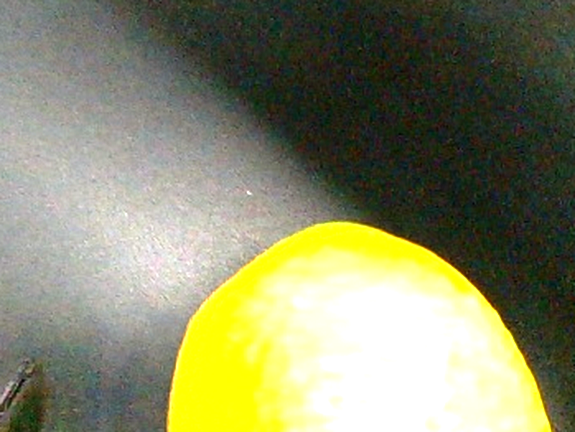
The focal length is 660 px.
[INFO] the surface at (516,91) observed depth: 0.163 m.
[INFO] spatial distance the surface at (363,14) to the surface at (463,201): 0.052 m.
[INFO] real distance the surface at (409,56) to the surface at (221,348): 0.100 m.
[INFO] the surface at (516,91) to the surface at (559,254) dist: 0.041 m.
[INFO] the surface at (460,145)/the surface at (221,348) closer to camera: The surface at (221,348).
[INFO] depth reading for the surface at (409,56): 0.162 m.
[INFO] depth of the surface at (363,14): 0.163 m.
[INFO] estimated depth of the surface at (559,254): 0.153 m.
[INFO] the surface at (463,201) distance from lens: 0.154 m.
